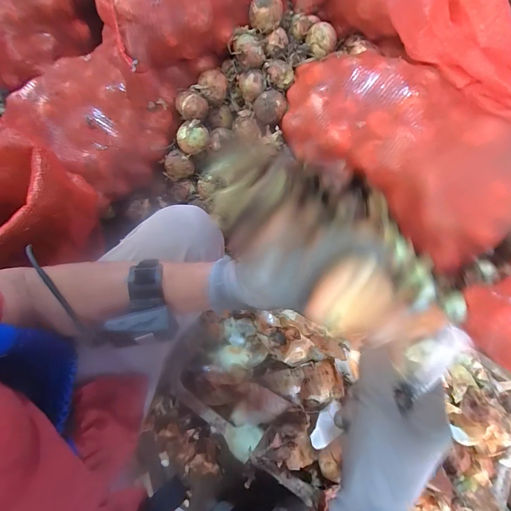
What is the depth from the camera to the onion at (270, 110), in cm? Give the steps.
Edge pixels: (272, 89), (272, 126)
Real size across the view ≈ 10.8 cm
Size in the image = 126 − 89 = 37 px
Focal length ≈ 290 px
Distance from the camera = focal length × real size / size in the image = 290 × 10.8 / 37 = 84.6 cm
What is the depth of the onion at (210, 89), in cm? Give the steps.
Edge pixels: (200, 74), (225, 100)
Real size across the view ≈ 10.2 cm
Size in the image = √((225 − 200)² + (100 − 74)²) = 36 px
Distance from the camera = focal length × real size / size in the image = 290 × 10.2 / 36 = 82.2 cm
